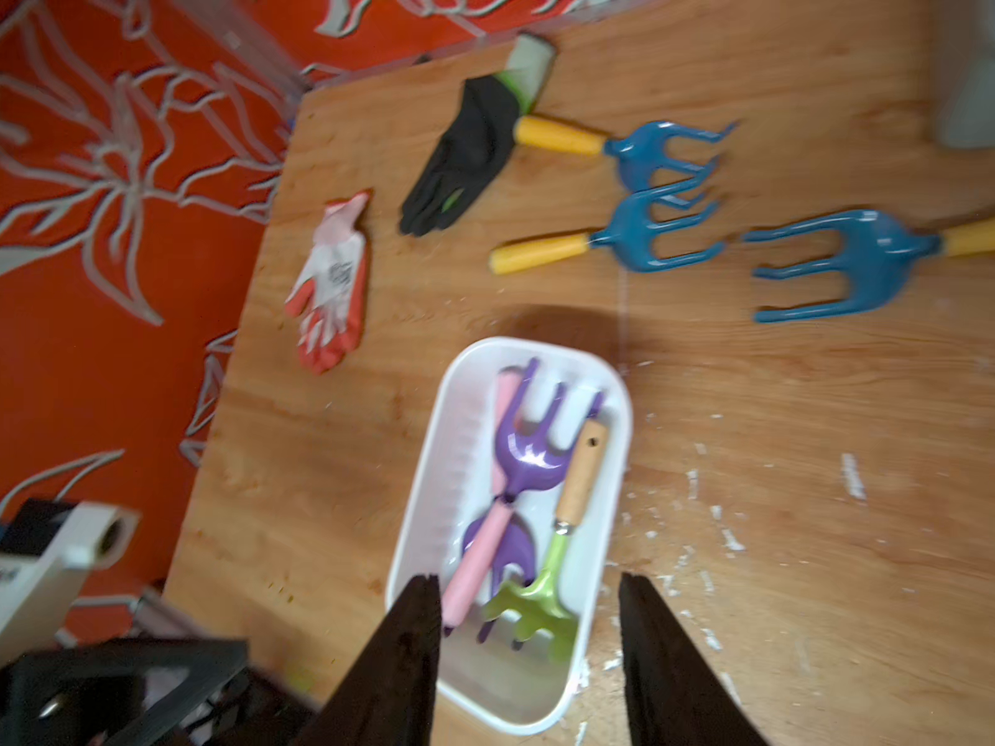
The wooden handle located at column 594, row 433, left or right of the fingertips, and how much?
right by 0.042 m
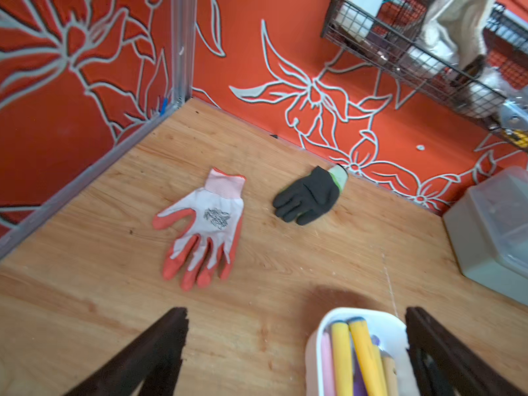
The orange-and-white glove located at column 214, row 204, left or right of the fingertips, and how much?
left by 0.132 m
